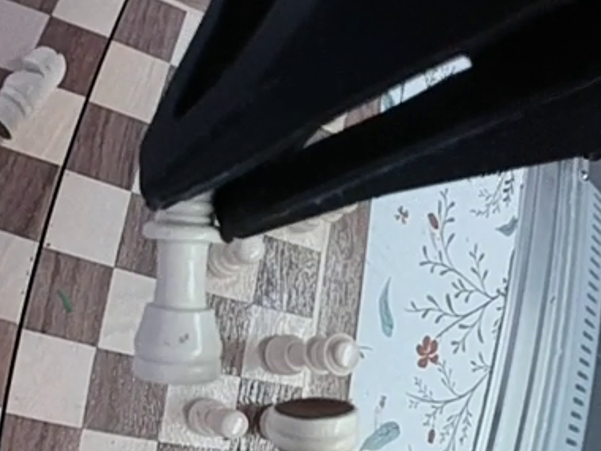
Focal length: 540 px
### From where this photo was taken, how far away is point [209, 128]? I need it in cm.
Around 7.8 cm

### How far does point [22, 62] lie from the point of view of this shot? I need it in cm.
Around 18.7 cm

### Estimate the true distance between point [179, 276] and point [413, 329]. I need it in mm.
Around 218 mm

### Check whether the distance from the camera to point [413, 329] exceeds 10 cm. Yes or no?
Yes

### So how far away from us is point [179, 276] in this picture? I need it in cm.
Around 10.1 cm

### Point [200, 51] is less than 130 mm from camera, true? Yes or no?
Yes

